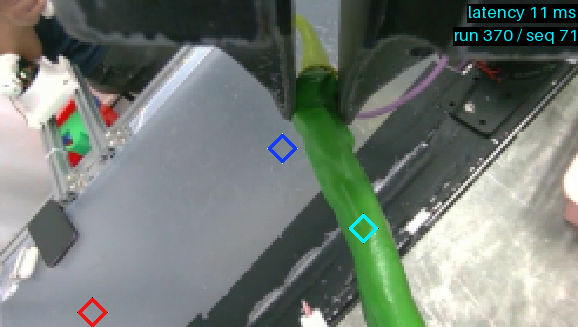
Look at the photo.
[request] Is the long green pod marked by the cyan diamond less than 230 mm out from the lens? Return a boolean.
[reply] true
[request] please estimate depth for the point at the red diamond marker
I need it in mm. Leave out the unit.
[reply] 550
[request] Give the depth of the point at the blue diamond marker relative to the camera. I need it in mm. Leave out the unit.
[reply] 490
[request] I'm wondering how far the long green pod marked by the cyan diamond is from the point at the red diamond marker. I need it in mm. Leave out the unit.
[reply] 589
